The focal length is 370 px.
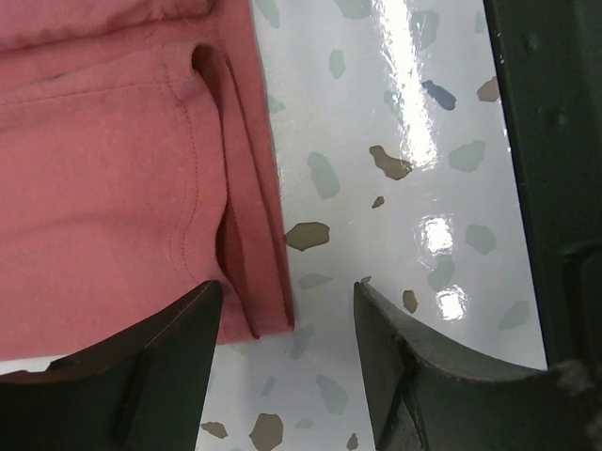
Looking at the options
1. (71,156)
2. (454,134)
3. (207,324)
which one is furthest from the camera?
(71,156)

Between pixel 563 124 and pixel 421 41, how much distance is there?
0.065m

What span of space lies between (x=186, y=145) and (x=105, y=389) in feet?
0.397

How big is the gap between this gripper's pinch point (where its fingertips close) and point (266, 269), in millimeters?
17

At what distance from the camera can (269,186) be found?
160mm

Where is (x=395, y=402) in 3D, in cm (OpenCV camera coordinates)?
(2.1, 4.1, 8.5)

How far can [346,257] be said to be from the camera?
161 mm

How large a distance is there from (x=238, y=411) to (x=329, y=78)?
0.521 feet

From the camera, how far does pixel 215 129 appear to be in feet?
0.511

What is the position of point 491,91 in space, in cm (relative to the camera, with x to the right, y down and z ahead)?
(7.5, -5.5, 14.7)

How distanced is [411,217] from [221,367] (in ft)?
0.369

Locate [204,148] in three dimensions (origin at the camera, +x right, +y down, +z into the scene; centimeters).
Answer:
(-4.5, -3.5, 15.9)

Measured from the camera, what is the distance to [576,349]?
151 millimetres

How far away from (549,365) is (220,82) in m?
0.185

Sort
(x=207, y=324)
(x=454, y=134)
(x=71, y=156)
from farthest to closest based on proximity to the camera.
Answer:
(x=71, y=156) > (x=454, y=134) > (x=207, y=324)

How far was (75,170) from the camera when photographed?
0.172 metres

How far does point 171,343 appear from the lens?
9.2cm

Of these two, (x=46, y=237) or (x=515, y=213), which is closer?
(x=515, y=213)

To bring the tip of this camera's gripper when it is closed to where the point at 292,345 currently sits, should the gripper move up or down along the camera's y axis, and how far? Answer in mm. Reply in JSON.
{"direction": "down", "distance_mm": 29}

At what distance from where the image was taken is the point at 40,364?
7.30 inches

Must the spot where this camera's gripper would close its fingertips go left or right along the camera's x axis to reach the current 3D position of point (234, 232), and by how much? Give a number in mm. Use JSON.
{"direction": "left", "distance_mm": 24}

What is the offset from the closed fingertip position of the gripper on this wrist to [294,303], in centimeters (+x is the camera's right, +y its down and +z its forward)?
(0.3, 0.9, 1.8)

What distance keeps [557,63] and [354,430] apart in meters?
0.178

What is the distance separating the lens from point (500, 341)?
0.516 ft

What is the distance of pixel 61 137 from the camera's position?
0.172 metres

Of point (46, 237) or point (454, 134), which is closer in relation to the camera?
point (454, 134)
